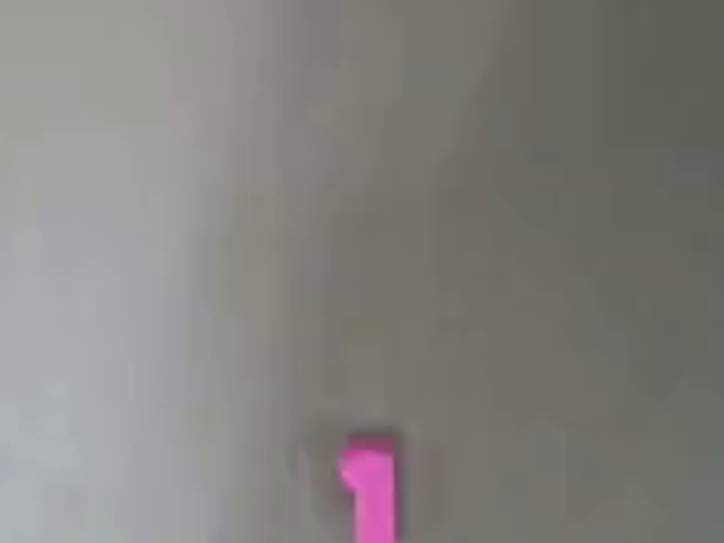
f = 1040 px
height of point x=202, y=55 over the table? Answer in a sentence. Its height is 0.0 centimeters.
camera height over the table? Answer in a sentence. It's 31.4 centimeters up.
